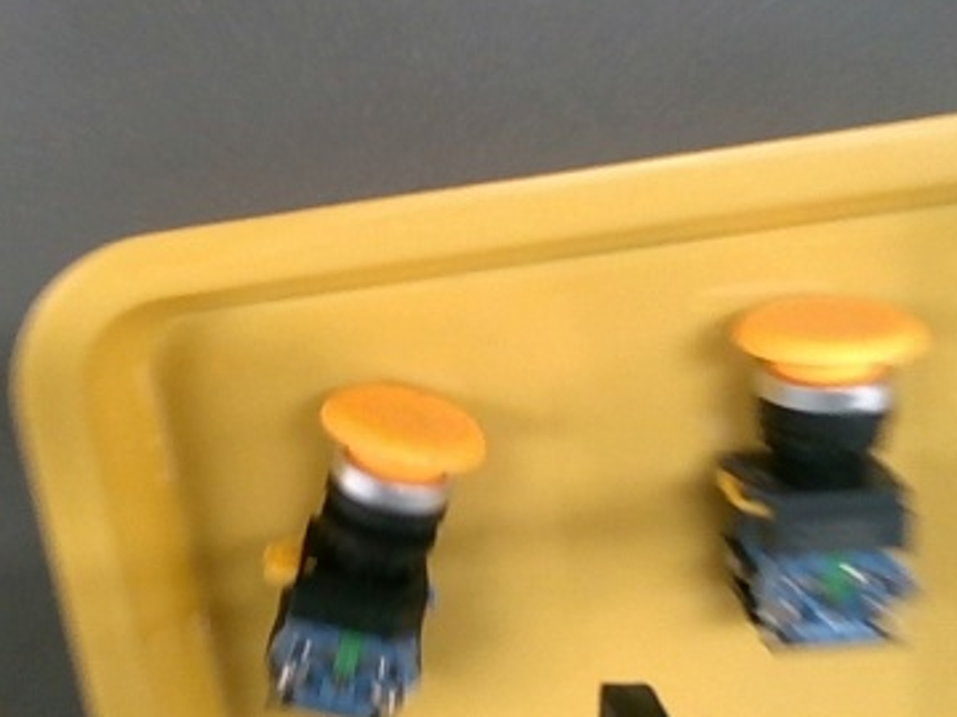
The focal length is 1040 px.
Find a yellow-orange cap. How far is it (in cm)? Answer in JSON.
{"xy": [401, 433], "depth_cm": 23.4}
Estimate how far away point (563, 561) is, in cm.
26.9
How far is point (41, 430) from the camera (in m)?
0.23
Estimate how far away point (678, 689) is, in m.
0.28
